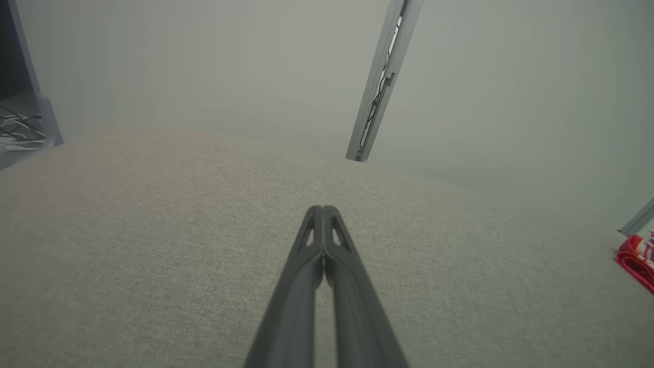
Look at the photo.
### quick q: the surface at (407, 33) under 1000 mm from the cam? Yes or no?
Yes.

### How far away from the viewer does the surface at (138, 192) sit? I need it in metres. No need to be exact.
About 0.26 m from the camera.

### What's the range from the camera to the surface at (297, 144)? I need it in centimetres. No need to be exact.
Its depth is about 75 cm.

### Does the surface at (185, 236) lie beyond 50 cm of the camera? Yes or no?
No.

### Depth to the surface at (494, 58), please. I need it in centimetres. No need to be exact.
60 cm.

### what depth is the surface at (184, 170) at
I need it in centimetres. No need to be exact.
Its depth is about 31 cm.

